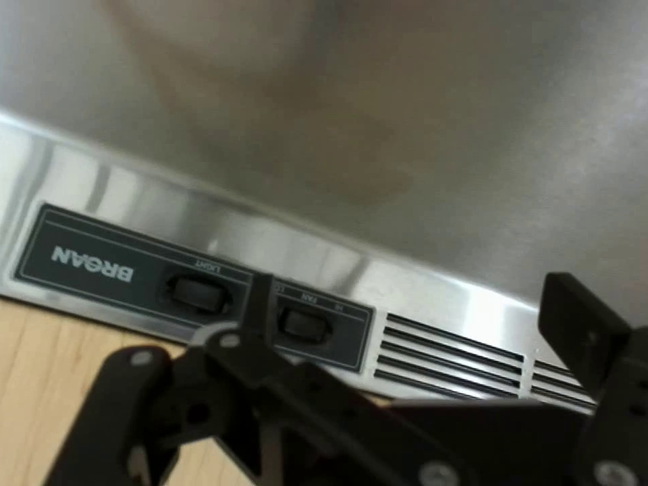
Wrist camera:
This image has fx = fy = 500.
### Tell me how far into the scene the LIGHT rocker switch near (198, 294) sits, measured from the camera. (Unit: centimetres) A rough figure will do.
20

### Find the depth of the spot at (150, 262). (Unit: centimetres) A rough figure will do.
20

### how far away is the FAN rocker switch near (304, 325) from the camera in this shot
(Unit: centimetres) A rough figure will do.
21

### Tell me the distance from the camera to the spot at (526, 397). (Unit: centimetres) A rough figure will do.
25

### The spot at (71, 259) closer than 10 cm to the lens? Reply YES or NO.
NO

